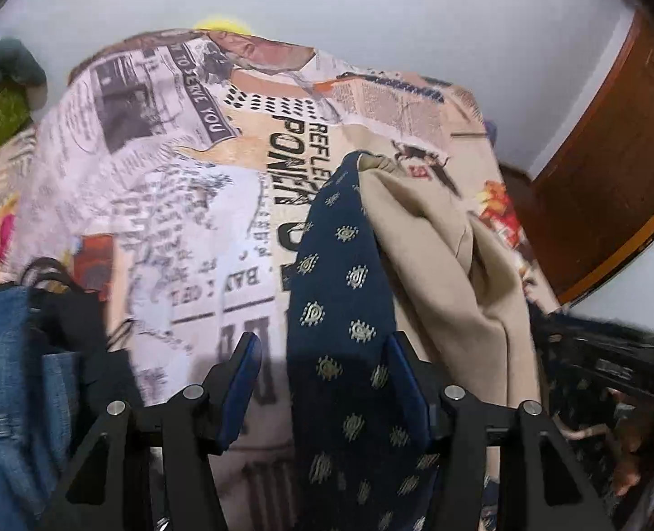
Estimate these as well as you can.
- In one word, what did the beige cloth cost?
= Unknown
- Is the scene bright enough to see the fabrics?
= Yes, the light is good enough to make out the fabrics and their patterns.
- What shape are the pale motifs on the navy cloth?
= Small ovals with spiky edges
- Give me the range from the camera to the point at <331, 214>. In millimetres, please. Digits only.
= 152
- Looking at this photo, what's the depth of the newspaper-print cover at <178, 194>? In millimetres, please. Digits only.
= 176
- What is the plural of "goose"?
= Geese
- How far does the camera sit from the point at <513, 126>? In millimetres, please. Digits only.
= 1272
